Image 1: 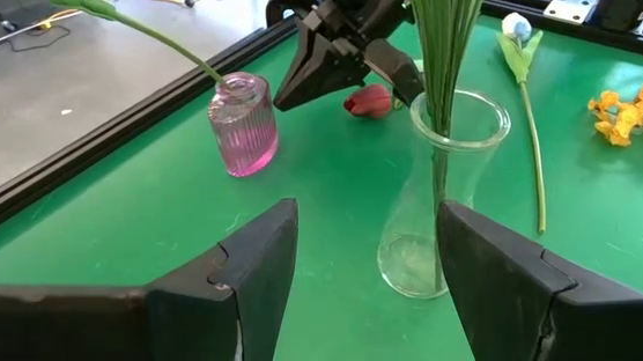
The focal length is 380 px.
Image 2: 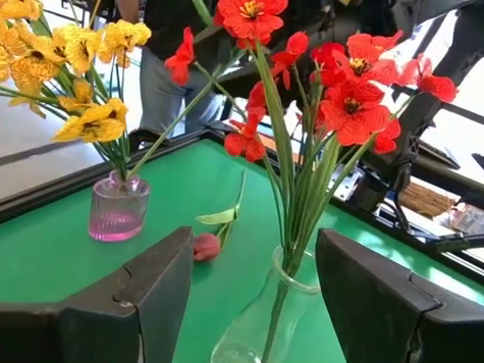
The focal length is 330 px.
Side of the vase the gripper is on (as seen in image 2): right
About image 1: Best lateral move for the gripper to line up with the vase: right.
